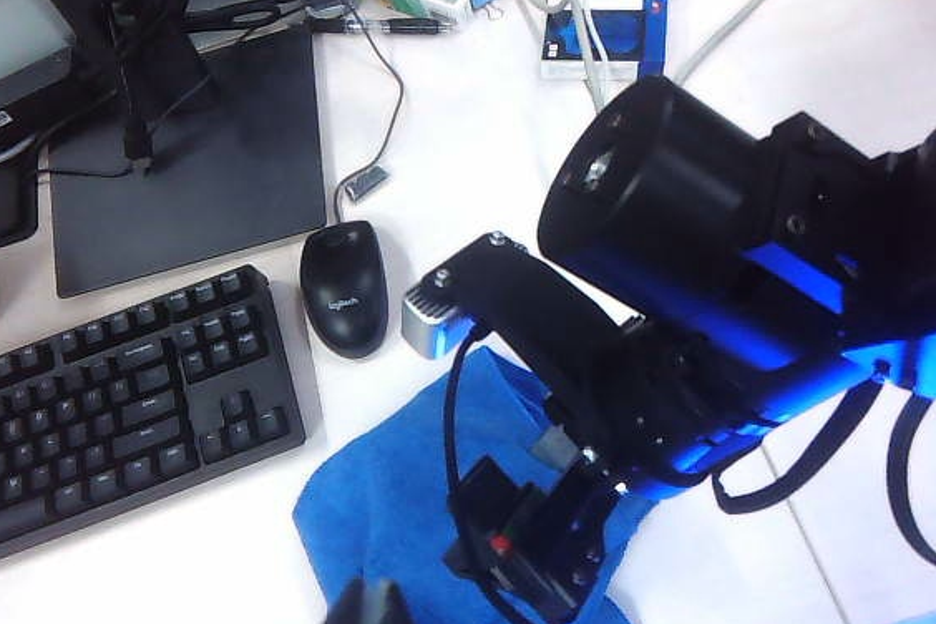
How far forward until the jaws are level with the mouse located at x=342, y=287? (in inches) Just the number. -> 15.7
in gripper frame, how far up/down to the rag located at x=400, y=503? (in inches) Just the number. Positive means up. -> -10.3
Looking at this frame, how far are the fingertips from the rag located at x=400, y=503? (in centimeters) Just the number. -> 38.1
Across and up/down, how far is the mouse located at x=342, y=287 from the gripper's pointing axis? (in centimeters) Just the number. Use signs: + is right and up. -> (-6.9, -17.6)
